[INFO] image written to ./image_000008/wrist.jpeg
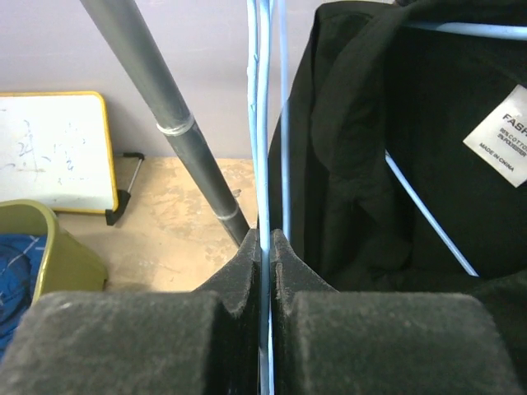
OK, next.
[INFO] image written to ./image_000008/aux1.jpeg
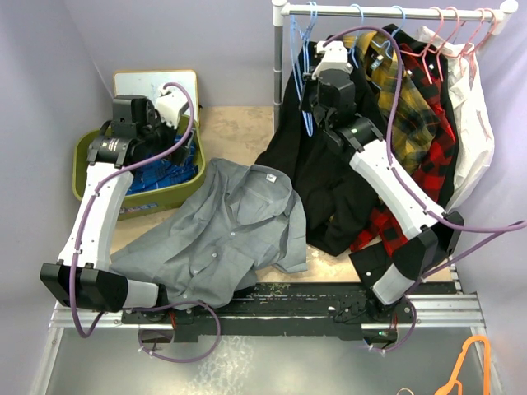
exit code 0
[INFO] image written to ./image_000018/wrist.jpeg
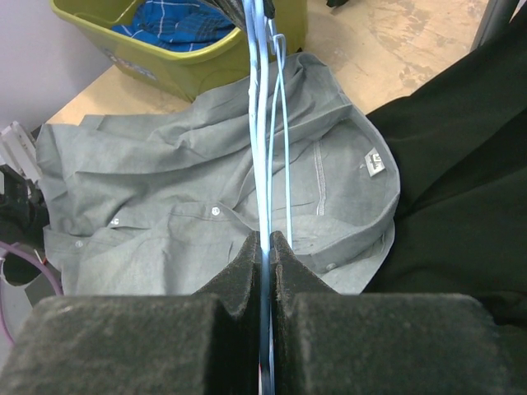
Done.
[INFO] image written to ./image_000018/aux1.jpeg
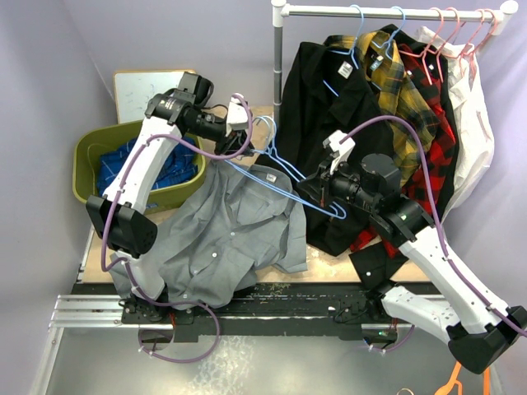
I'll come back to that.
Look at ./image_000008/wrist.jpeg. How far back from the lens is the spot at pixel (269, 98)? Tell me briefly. About 19.9 inches from the camera.
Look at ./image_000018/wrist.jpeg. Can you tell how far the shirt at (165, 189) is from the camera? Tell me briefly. About 20.1 inches.
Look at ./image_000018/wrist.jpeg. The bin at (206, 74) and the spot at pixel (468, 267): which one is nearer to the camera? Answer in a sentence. The spot at pixel (468, 267) is the nearer one.
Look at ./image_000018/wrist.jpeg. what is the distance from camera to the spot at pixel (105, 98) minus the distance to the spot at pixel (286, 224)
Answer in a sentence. That's about 9.9 inches.
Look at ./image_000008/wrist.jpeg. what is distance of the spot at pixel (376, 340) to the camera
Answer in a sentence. The depth is 1.2 inches.
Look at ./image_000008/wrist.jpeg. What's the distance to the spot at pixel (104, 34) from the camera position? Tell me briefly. Looks like 5.5 inches.
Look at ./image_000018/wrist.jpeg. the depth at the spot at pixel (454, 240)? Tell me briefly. Close to 12.4 inches.
